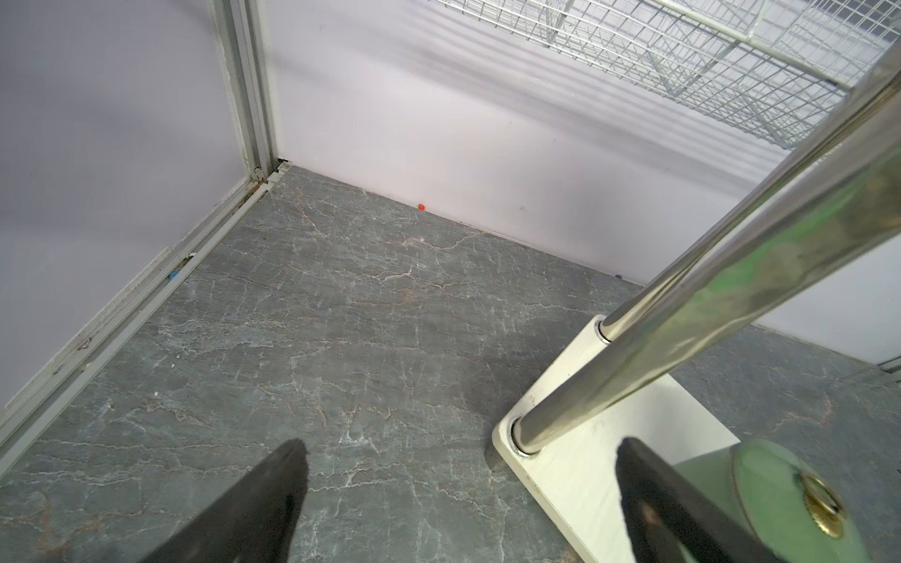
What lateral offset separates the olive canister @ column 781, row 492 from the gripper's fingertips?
0.191 m right
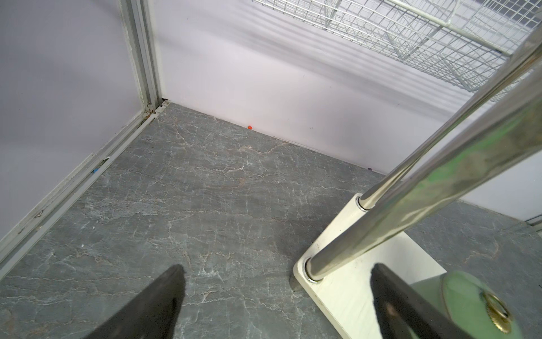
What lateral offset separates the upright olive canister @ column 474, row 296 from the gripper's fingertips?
0.195 m right
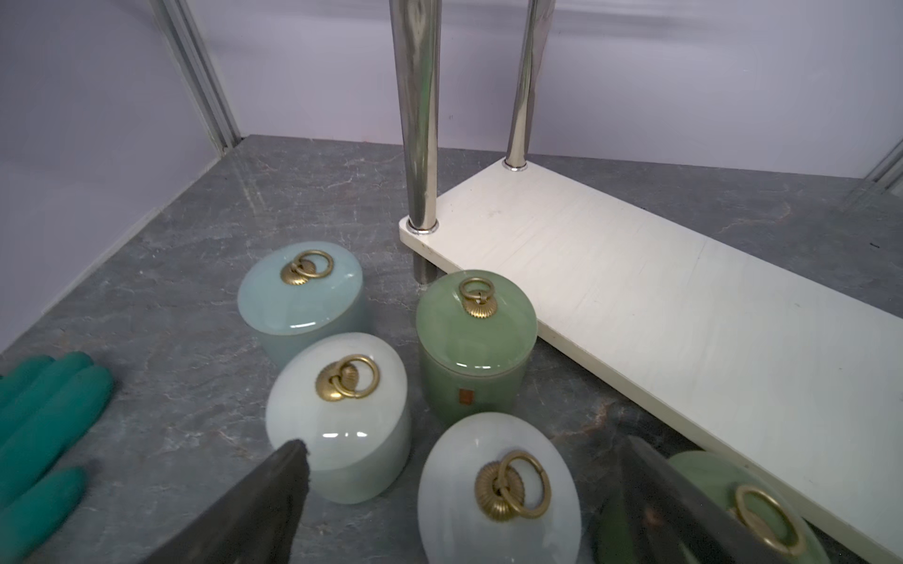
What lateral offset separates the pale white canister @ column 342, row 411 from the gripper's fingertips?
0.057 m left
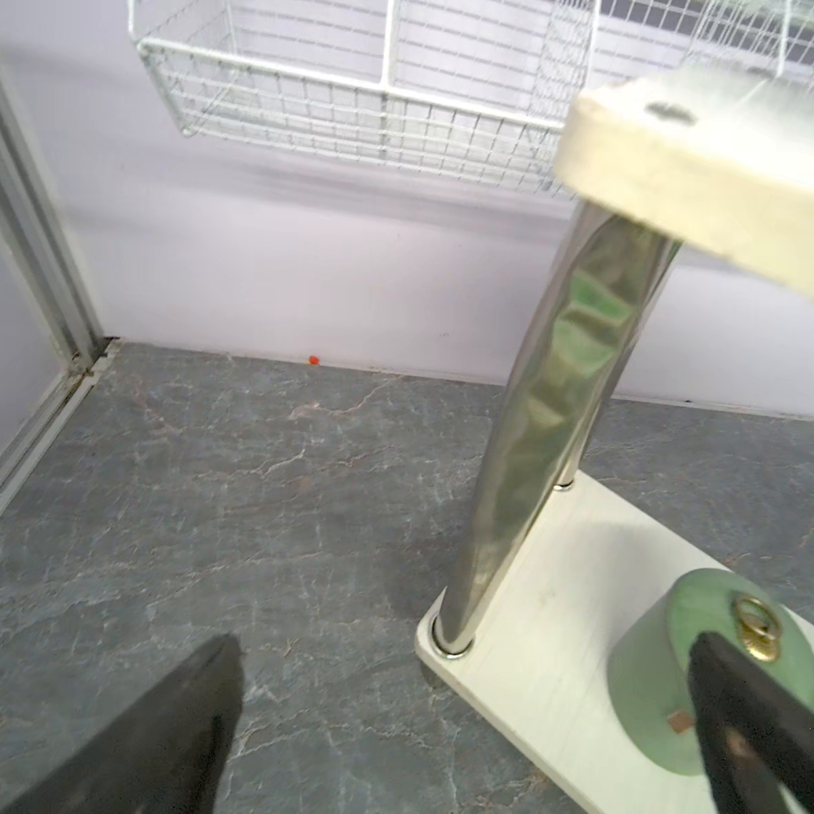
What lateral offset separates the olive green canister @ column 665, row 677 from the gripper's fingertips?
0.109 m right
